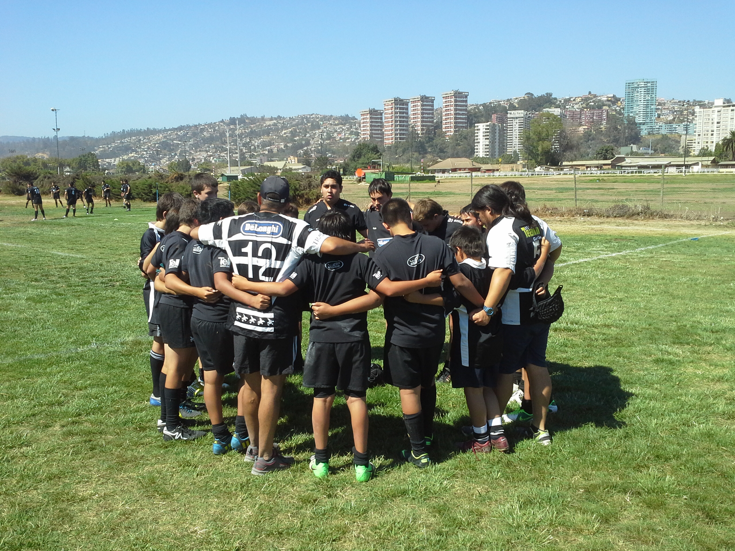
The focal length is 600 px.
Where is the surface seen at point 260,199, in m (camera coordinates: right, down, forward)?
(-0.73, -0.52, 4.12)

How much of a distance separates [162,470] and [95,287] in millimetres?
8045

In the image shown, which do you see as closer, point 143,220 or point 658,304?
point 658,304

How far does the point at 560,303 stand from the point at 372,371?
7.33 feet

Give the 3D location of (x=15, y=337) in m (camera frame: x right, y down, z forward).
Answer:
(-4.61, 0.81, 7.88)

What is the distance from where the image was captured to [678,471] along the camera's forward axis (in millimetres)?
4195

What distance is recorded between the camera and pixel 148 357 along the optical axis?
7.14m

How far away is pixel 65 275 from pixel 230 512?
10.7 m

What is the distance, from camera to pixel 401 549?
132 inches

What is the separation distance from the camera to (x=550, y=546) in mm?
3365

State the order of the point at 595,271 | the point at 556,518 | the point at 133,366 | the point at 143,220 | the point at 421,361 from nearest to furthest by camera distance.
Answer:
the point at 556,518 → the point at 421,361 → the point at 133,366 → the point at 595,271 → the point at 143,220

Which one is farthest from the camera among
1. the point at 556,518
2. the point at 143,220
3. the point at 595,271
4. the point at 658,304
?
the point at 143,220

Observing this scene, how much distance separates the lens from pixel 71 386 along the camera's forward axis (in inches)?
241

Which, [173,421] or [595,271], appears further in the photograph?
[595,271]

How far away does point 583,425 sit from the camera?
16.6 ft

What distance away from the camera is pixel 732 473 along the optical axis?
4.13 metres

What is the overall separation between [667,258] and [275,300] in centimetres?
1299

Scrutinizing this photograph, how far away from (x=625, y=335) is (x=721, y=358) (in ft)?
4.11

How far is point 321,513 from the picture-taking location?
373 cm

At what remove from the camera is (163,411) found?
504cm

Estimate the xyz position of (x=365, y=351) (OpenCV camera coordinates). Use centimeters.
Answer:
(-1, 52, 412)

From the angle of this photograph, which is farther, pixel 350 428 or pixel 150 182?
pixel 150 182

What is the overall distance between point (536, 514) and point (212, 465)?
230 centimetres
